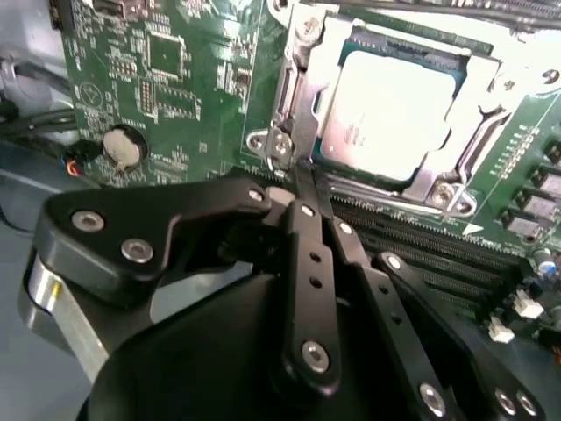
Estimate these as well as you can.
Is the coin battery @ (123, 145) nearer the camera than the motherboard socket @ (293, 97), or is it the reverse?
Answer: motherboard socket
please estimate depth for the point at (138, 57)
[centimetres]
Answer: 14.9
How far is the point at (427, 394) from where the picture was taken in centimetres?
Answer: 6.4
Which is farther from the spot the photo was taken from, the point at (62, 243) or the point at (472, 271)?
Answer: point at (472, 271)
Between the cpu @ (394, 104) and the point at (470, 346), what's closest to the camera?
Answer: point at (470, 346)
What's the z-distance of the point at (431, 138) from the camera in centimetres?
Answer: 12.9
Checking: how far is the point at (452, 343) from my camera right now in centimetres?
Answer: 9.1
